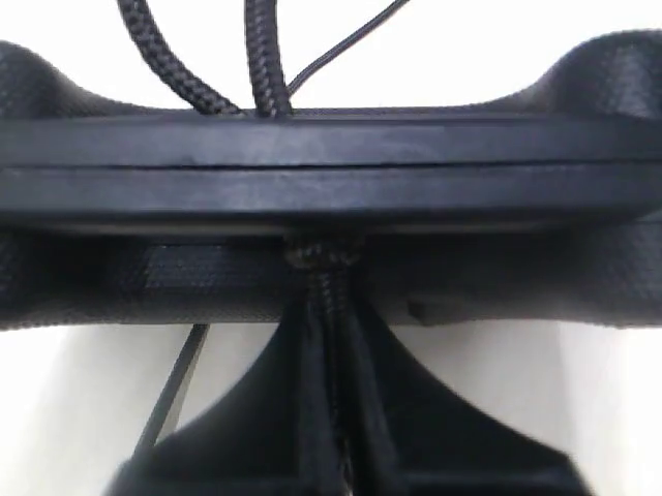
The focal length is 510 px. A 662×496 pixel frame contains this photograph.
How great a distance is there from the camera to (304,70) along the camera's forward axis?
392mm

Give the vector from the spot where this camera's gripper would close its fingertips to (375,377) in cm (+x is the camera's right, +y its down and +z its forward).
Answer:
(0.6, -0.8, -4.0)

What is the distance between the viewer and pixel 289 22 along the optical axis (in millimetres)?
425

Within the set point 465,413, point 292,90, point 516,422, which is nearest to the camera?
point 465,413

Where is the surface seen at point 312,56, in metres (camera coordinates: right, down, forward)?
(-0.013, -0.133, 0.403)

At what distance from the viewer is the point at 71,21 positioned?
432mm

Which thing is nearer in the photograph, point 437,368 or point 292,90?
point 437,368

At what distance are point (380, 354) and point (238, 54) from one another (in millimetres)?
365

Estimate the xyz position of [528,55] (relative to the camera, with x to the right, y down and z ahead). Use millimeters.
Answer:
(153, -131, 396)

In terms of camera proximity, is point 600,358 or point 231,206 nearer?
point 231,206

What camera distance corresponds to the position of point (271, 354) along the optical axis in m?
0.091

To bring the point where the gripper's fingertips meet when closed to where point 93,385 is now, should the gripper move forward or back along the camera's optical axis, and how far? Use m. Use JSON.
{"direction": "forward", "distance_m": 0.156}

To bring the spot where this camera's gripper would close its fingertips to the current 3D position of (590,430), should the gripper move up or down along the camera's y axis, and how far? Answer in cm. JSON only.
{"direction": "down", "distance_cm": 7.2}

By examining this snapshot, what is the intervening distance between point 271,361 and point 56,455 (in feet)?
0.762

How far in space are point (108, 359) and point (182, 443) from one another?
24.9 centimetres

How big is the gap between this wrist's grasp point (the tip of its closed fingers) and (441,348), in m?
0.176

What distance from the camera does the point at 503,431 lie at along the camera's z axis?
6.3cm

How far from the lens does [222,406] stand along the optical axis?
74 mm

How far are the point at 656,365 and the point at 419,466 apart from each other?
28.2 cm

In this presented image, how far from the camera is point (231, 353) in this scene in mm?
283

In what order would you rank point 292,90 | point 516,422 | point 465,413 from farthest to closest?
point 292,90, point 516,422, point 465,413

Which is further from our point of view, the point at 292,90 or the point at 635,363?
the point at 292,90

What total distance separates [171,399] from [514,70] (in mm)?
328

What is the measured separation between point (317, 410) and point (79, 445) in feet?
0.797

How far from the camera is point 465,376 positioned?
27.4cm

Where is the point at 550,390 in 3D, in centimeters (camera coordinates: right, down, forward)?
(11.6, 8.6, 26.9)

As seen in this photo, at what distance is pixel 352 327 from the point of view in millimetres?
99
